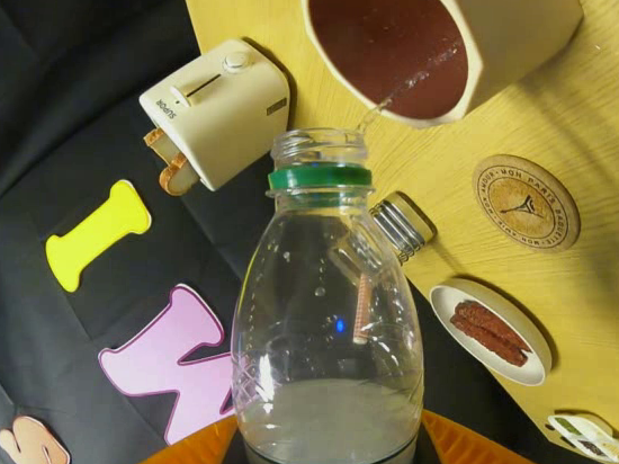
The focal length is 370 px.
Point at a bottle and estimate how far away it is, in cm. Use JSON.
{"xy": [324, 322], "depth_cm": 9.5}
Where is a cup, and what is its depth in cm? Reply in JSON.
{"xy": [440, 18], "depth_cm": 13.9}
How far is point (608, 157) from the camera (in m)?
0.178
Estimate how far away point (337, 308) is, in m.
0.096
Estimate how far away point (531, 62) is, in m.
0.115
